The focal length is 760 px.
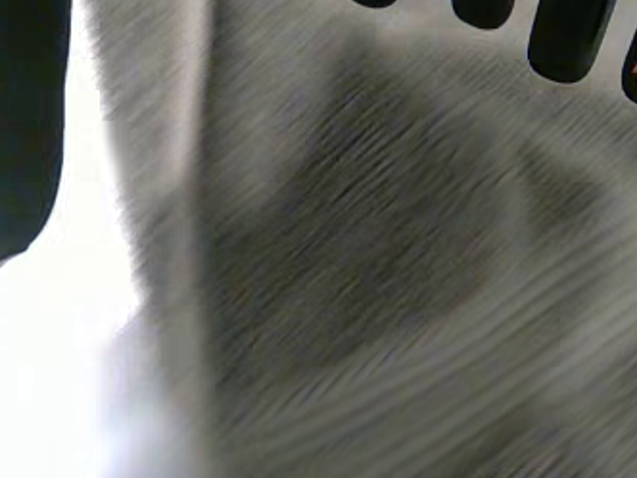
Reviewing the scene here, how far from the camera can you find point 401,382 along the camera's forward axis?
189mm

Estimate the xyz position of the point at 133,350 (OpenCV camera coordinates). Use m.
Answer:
(-0.045, 0.027, 0.188)

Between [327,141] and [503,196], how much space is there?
5.3 cm

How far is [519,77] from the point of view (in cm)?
23.1

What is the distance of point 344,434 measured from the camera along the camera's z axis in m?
0.183

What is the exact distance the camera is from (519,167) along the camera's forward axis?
217mm

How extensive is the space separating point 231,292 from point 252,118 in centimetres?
5.3

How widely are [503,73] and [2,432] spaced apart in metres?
0.169

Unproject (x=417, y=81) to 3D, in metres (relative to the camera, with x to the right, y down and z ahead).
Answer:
(0.030, -0.048, 0.227)

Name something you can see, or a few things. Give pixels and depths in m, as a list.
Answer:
- towel (530, 388): 0.190 m

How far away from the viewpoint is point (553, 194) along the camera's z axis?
21.5cm

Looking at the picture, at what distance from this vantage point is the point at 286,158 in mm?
213

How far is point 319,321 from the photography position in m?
0.194

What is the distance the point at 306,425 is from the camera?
7.22 inches

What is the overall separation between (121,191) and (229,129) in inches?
1.34
